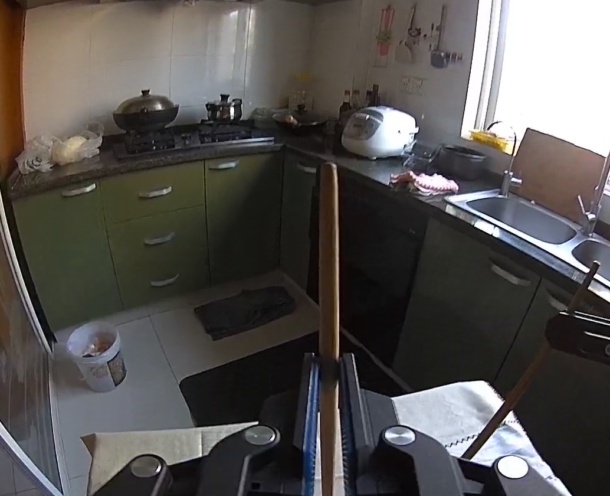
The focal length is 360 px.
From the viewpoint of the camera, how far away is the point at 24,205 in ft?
3.709

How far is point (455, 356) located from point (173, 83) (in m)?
1.882

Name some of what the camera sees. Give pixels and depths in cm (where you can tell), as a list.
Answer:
- double sink (571, 238): 92.2 cm
- wooden chopstick (329, 267)

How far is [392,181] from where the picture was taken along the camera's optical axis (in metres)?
1.175

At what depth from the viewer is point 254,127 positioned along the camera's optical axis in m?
1.849

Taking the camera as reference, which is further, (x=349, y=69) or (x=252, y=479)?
(x=349, y=69)

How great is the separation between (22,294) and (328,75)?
1967 millimetres

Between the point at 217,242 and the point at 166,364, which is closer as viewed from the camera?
the point at 166,364

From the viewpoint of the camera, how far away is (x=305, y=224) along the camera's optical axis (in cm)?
168.6

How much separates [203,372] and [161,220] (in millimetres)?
684

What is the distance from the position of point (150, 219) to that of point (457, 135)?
4.675 feet

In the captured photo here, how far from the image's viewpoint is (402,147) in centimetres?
148.4

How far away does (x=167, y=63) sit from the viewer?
169.6 cm

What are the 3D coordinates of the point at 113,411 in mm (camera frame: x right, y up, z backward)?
(-759, -617, -1170)

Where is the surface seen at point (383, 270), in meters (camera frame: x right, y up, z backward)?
(0.284, -0.080, -1.289)

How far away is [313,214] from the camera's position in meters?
1.585

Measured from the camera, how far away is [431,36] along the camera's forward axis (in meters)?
1.467

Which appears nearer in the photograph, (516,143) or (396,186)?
(396,186)
